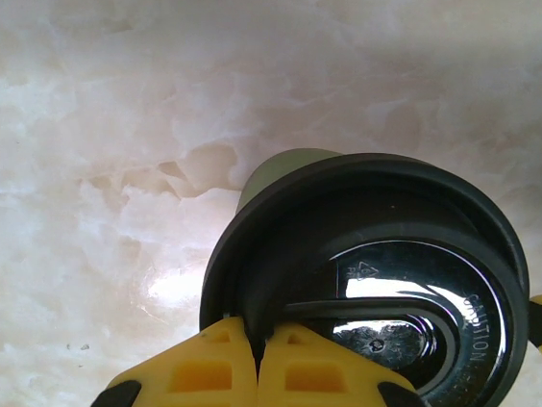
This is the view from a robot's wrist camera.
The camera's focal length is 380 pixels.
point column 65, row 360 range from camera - 22.0 cm
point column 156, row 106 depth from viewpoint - 18.3 cm
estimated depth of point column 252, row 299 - 8.2 cm
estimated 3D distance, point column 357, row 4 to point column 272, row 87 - 5.5 cm
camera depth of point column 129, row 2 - 16.9 cm
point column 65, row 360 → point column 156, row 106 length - 16.1 cm
